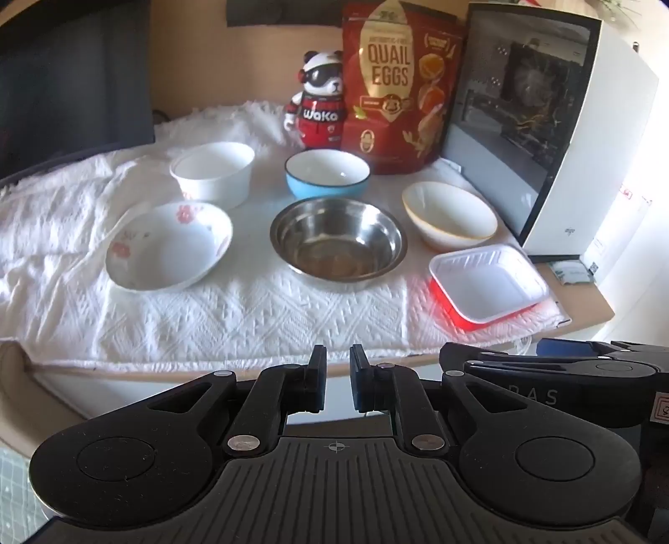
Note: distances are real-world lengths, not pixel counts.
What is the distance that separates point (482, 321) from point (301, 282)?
22.7cm

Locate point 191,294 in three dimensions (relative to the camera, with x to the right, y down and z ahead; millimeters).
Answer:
(-179, 23, 359)

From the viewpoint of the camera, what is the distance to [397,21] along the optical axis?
0.422 meters

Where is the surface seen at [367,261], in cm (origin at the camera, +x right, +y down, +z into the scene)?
(4.4, -2.0, 42.9)

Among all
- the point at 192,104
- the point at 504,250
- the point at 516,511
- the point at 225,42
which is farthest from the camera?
the point at 192,104

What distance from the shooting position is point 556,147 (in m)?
0.341

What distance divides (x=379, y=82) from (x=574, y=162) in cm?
35.9

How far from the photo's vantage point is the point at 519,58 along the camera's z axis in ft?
1.253

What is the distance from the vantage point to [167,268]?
38.3cm

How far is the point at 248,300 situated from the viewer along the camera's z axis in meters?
0.365

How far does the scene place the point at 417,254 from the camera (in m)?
0.454

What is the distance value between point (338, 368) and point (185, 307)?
194 mm

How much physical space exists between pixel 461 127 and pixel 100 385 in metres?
0.783

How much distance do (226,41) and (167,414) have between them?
2.334ft

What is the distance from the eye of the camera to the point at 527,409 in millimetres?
64

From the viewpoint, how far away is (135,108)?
44.4 centimetres

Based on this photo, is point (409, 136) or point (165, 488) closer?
point (165, 488)

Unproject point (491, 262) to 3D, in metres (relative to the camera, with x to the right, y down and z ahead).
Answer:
(0.243, -0.022, 0.445)

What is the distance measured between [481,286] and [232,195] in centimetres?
40.3

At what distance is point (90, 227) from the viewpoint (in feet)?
1.306

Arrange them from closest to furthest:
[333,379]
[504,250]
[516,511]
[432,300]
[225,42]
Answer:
[516,511] < [333,379] < [432,300] < [504,250] < [225,42]

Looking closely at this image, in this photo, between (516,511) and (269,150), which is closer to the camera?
(516,511)

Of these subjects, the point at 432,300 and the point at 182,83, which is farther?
the point at 182,83
